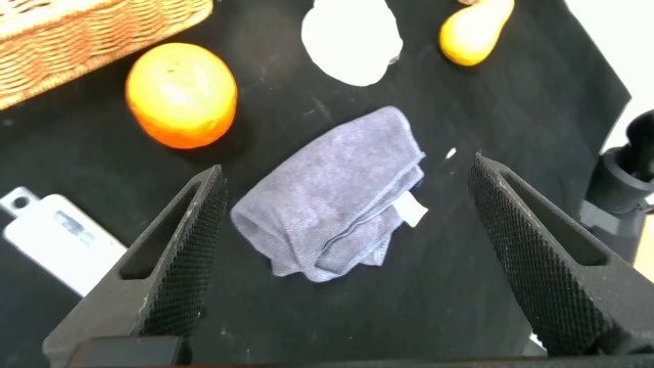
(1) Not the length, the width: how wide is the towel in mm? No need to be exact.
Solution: Best guess: 119 mm.
